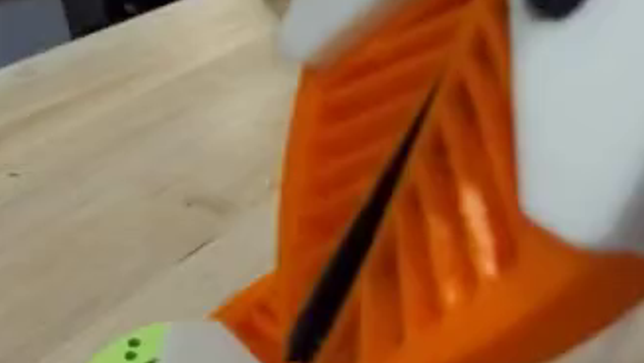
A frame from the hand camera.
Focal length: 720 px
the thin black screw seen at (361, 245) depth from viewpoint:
13.9 centimeters
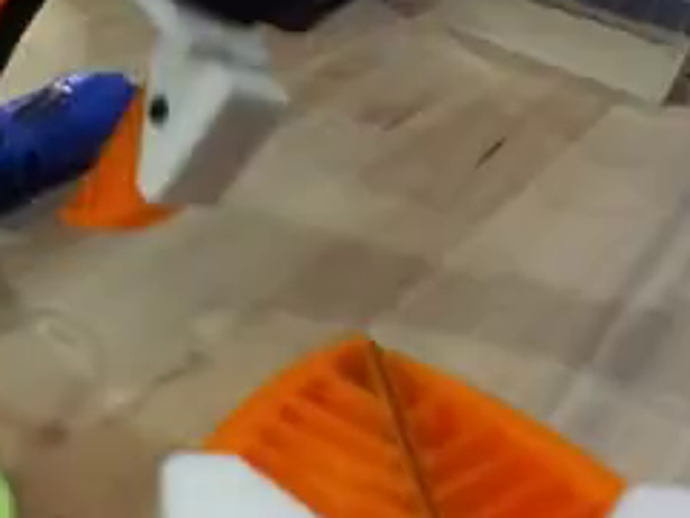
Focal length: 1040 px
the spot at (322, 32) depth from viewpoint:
83.1 centimeters
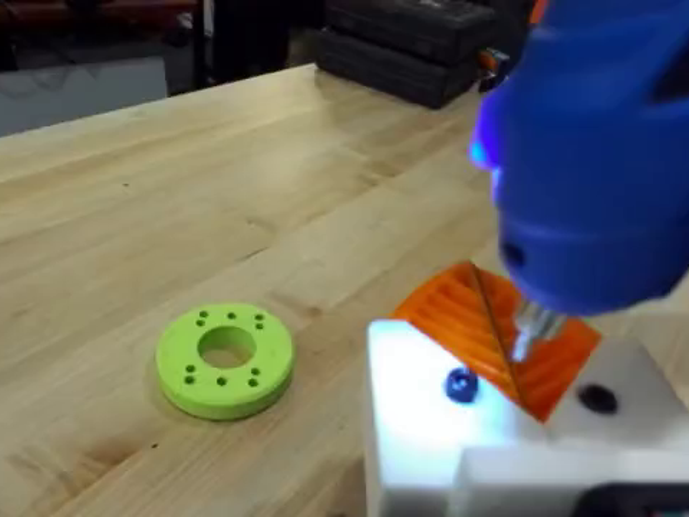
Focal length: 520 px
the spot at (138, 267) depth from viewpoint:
42.1 centimeters
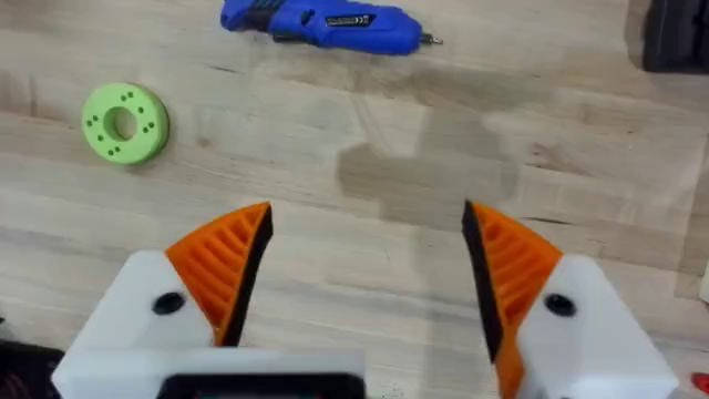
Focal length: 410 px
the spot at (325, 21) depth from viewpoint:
40.0 centimeters
